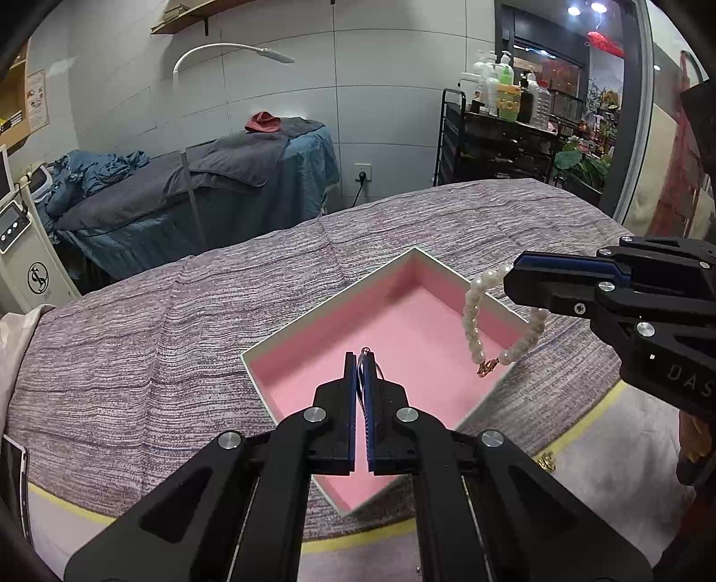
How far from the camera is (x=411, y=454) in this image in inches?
2.64

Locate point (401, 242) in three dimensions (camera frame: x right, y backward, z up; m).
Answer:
(0.059, -0.361, 0.062)

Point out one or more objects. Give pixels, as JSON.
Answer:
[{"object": "white pearl bracelet", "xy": [470, 323]}]

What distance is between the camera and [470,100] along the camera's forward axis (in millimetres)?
699

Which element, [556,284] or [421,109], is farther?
[421,109]

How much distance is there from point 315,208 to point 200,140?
3.392 ft

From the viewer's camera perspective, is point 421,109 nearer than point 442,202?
No

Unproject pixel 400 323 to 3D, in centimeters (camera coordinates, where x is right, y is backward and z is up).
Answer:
(4.3, -27.2, -3.4)

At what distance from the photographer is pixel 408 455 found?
0.066 m

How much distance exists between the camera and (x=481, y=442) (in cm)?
6.2

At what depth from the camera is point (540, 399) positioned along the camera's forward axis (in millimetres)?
190

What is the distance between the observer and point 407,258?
0.904 ft

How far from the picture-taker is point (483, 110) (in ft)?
2.167

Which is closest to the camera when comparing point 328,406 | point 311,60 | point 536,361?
point 328,406

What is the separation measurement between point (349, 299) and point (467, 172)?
74.9 cm

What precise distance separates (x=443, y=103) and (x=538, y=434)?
126.4 cm

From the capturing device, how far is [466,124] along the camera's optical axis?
2.229 ft

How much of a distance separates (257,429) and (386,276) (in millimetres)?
187
